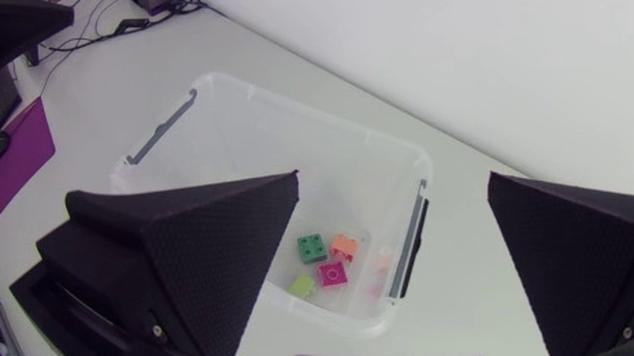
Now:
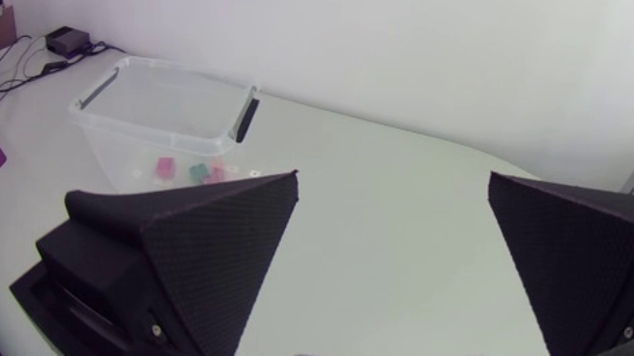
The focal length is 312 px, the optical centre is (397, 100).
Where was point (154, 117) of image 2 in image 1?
[250, 155]
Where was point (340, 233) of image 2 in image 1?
[478, 348]
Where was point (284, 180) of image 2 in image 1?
on the gripper
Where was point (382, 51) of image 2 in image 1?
[576, 105]
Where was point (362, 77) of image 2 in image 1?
[539, 128]
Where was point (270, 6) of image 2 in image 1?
[436, 6]
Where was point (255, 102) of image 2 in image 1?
[422, 207]
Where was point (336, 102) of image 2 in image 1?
[495, 145]
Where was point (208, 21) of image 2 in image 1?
[340, 4]
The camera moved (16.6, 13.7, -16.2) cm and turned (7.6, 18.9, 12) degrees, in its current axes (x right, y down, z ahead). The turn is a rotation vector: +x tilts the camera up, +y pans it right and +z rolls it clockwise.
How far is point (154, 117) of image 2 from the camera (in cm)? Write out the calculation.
Same point in image 1: (250, 155)
Lens distortion: too large to triangulate
Estimated depth: about 44.3 cm
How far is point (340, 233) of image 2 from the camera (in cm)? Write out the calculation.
Same point in image 1: (478, 348)
Lens distortion: too large to triangulate
Estimated depth: about 44.8 cm
